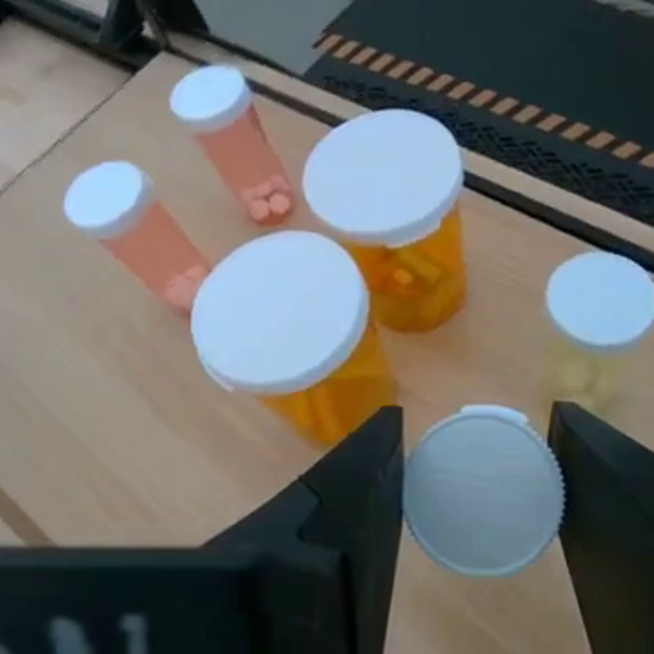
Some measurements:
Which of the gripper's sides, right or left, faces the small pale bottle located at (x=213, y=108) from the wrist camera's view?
left

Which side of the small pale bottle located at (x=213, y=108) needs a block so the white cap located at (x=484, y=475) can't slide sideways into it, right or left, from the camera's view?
right

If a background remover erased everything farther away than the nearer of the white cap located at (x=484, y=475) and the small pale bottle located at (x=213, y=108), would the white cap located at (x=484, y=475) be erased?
no

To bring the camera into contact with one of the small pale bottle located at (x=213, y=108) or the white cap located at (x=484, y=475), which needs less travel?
the white cap

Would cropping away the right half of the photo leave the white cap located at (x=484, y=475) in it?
no

